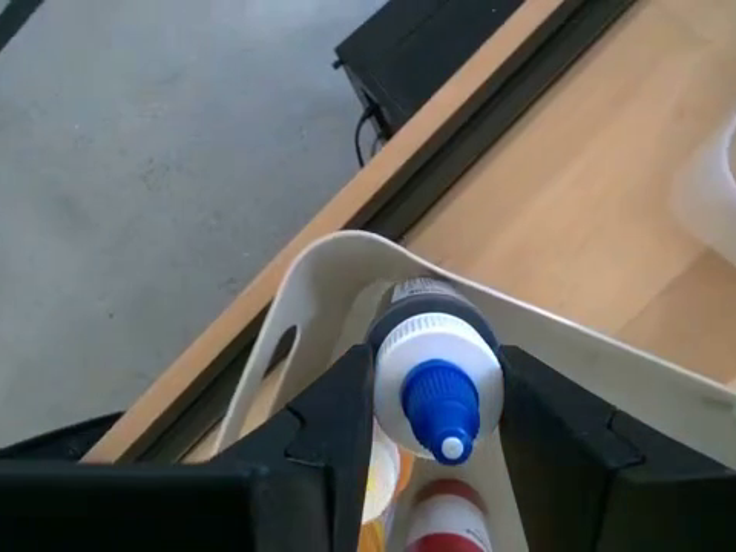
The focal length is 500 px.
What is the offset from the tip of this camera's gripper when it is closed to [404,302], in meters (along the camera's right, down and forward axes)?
(-0.006, -0.014, 0.006)

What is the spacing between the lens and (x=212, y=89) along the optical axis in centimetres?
117.7

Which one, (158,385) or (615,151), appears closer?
(615,151)

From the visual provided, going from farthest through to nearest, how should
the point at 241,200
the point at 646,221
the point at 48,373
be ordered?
1. the point at 48,373
2. the point at 241,200
3. the point at 646,221

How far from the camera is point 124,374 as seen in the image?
118.0 centimetres

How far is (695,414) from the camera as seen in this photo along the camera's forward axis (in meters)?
0.205

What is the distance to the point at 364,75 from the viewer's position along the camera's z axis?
60.4 cm

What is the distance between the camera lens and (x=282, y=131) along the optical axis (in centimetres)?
113.5

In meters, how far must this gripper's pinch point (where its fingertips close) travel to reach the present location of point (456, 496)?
0.114

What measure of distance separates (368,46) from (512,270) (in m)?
0.472

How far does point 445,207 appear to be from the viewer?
0.232 metres

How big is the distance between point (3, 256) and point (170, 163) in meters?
0.508

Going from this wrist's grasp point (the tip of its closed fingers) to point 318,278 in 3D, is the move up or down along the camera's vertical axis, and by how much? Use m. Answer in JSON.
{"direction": "up", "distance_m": 0.019}

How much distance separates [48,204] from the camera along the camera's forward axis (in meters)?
1.251

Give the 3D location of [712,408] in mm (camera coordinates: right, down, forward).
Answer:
(147, 57, 204)

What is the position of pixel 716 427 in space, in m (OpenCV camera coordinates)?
(0.149, 0.064, 0.204)

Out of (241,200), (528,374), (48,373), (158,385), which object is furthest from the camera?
(48,373)

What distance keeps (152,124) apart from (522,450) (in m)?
1.303

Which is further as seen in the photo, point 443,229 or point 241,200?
point 241,200

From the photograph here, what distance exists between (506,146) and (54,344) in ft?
4.310

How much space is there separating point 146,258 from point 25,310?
35.5 cm

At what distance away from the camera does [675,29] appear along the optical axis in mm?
217

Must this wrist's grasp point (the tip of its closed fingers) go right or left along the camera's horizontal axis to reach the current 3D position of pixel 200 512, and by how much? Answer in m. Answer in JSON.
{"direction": "left", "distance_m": 0.026}

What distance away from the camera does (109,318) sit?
119.6 centimetres

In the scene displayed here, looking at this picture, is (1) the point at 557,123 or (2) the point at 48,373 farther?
(2) the point at 48,373

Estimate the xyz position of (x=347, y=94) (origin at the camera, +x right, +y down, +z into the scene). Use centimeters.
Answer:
(-4.5, -40.5, 111.0)

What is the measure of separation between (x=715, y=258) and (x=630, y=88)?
0.084 meters
